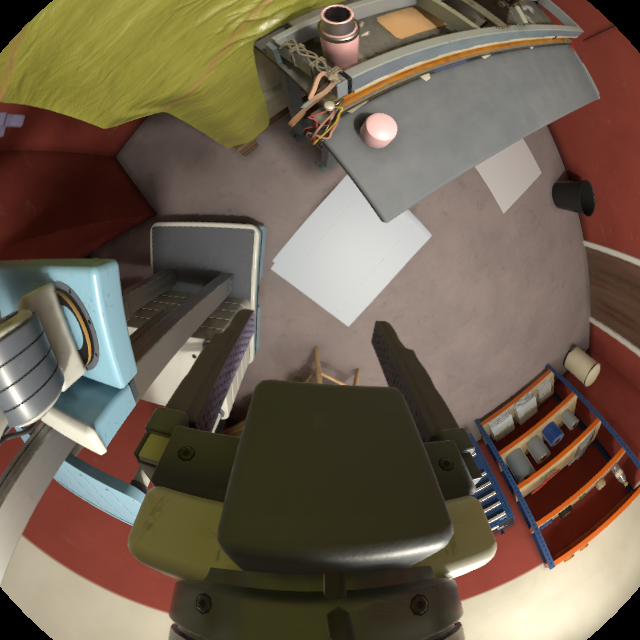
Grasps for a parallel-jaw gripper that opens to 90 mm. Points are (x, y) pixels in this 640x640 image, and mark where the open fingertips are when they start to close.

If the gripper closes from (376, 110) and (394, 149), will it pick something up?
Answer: Yes

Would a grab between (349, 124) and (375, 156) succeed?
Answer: No

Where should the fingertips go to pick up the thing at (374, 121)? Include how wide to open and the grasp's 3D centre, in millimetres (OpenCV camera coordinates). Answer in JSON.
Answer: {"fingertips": [[360, 119], [395, 144]], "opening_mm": 81, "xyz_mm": [108, -350, 366]}

